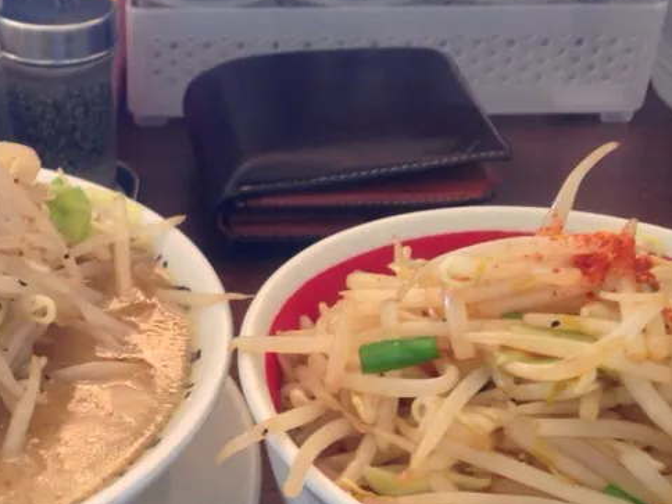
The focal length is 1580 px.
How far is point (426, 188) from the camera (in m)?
0.550
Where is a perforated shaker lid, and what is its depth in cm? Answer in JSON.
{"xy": [54, 24], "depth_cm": 56.3}
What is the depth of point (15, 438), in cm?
40.5
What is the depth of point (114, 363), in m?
0.424
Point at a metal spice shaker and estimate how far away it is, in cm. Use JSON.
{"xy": [57, 77], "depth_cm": 56.9}
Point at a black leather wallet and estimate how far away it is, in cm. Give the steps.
Location: (338, 139)
Edge pixels: (193, 147), (499, 133)
Size in pixels = √((499 - 193)² + (147 - 133)²) = 306 px
Physical size ≈ 10.8 cm
Depth = focal length × physical size / size in pixels = 1580 × 10.8 / 306 = 55.8 cm
